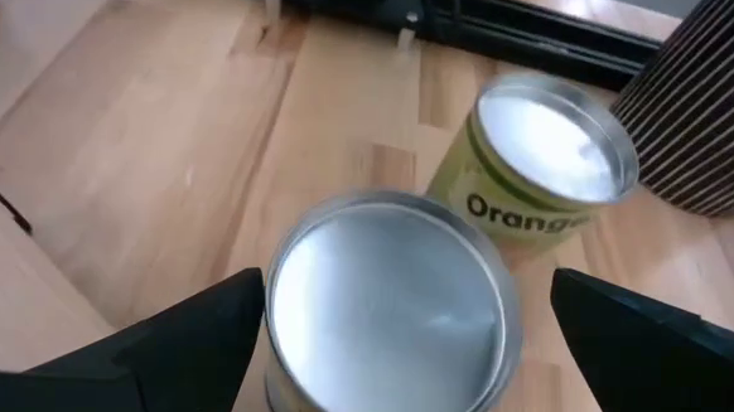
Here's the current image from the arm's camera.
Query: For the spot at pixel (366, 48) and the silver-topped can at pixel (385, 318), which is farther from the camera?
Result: spot at pixel (366, 48)
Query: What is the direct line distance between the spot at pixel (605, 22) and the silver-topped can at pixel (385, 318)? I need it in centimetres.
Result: 44.1
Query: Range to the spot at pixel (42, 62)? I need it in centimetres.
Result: 24.4
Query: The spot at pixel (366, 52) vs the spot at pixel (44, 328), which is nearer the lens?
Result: spot at pixel (44, 328)
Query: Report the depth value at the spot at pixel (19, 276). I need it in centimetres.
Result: 14.3
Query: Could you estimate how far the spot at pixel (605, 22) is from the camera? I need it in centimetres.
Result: 40.7
